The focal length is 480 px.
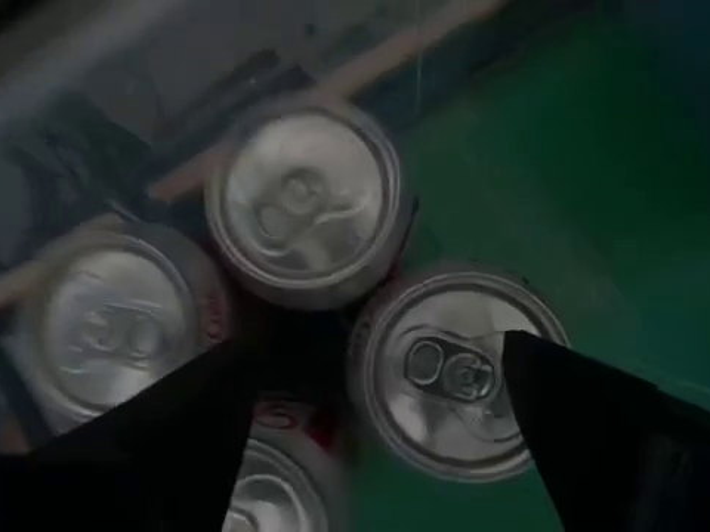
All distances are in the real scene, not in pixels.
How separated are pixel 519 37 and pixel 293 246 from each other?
0.204m

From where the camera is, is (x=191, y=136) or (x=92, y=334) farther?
(x=191, y=136)

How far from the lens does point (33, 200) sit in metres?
0.263

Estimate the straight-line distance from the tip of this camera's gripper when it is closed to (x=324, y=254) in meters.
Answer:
0.031

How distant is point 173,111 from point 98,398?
7.32 inches

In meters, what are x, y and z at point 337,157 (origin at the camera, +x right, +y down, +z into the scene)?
(-0.005, -0.029, 0.127)

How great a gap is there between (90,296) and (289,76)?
18.0 centimetres

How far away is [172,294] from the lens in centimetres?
12.8

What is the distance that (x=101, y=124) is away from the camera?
0.264 metres

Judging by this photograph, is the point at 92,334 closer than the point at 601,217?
Yes

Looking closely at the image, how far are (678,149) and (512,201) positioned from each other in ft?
0.282

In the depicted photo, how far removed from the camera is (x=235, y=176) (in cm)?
12.9

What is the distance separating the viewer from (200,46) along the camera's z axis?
0.869 feet

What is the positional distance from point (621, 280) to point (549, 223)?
0.045m

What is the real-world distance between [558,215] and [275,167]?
0.571ft

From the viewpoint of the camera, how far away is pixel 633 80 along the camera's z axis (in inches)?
9.96

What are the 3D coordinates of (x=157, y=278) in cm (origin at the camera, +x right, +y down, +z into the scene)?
(-5.4, 0.3, 12.8)

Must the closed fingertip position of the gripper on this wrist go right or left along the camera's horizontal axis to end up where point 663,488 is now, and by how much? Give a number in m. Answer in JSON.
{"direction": "right", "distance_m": 0.035}

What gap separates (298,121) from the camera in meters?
0.129

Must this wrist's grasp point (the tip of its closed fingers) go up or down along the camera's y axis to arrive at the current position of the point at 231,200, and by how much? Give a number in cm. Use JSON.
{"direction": "up", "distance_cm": 3.8}

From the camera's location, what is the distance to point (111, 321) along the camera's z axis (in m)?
0.125

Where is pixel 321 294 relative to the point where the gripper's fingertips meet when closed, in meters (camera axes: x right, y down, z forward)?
(-0.014, -0.012, 0.018)

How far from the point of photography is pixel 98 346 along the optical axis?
125mm

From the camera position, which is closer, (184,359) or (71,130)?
(184,359)

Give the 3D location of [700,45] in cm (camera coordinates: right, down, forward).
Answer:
(17.6, -11.3, 25.2)
